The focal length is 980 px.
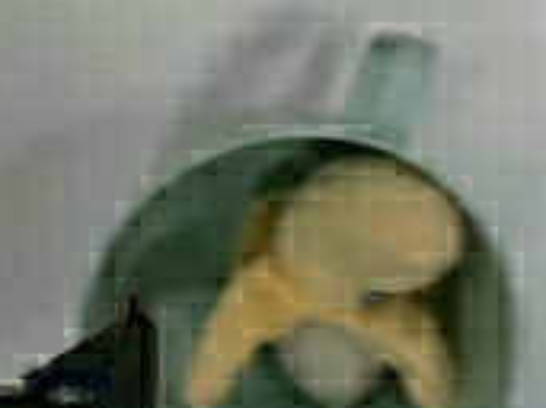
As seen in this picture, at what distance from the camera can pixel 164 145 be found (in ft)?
1.077

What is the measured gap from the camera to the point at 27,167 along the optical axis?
325 mm

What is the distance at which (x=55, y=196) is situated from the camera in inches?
12.78

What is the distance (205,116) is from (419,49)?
3.03 inches

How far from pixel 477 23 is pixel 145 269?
0.464 feet

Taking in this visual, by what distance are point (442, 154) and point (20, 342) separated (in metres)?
0.154

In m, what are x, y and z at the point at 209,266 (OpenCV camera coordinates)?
(-0.021, 0.021, 0.327)

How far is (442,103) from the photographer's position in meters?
0.338

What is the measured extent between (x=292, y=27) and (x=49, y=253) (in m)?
0.113

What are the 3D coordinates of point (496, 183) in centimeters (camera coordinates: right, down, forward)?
(7.5, -0.7, 33.6)

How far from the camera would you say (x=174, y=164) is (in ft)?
1.076

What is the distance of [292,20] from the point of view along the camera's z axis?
0.336m

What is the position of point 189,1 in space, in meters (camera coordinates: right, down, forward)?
(-0.028, -0.070, 0.333)

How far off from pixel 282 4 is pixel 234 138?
0.050 metres

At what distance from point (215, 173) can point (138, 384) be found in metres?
0.192

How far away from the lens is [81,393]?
124mm

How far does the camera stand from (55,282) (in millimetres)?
323

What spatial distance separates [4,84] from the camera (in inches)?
12.83
